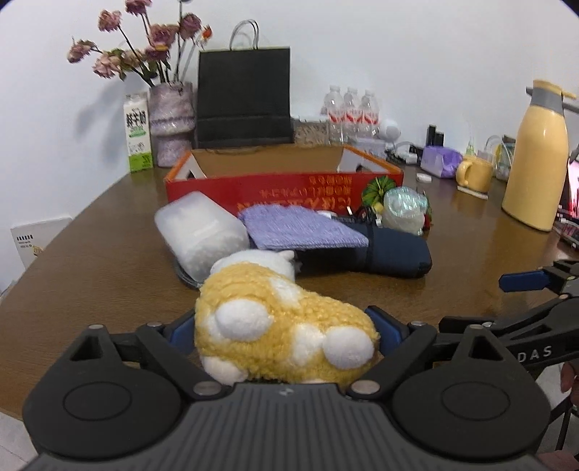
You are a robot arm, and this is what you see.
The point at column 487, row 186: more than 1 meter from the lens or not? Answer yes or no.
no
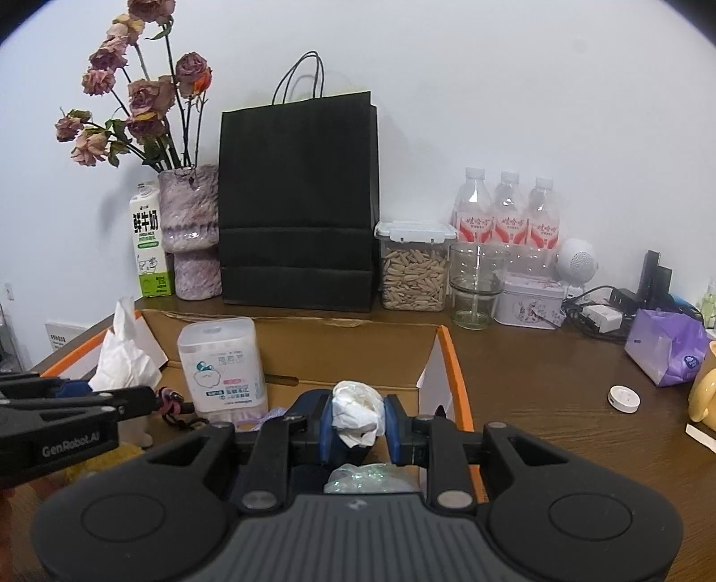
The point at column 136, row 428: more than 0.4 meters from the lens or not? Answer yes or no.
no
